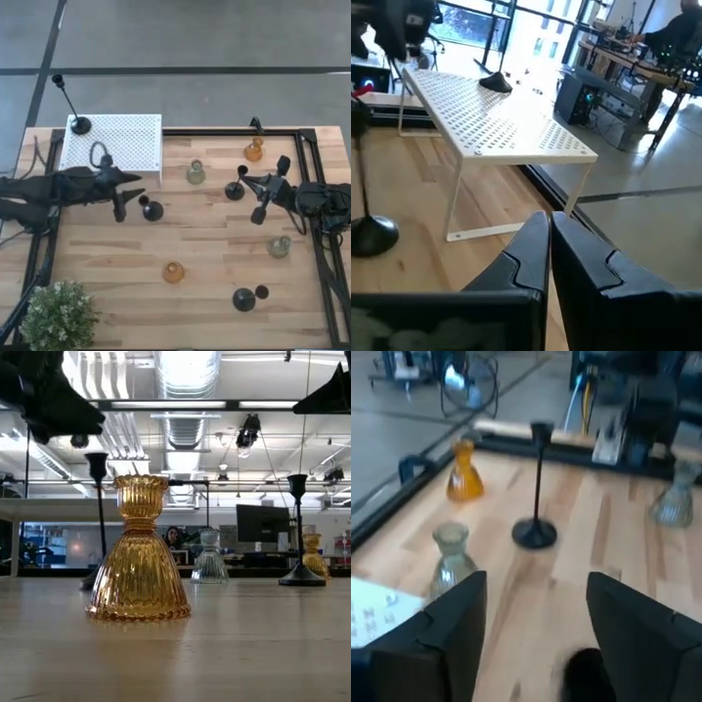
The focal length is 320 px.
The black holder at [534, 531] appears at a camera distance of 46.5 cm.
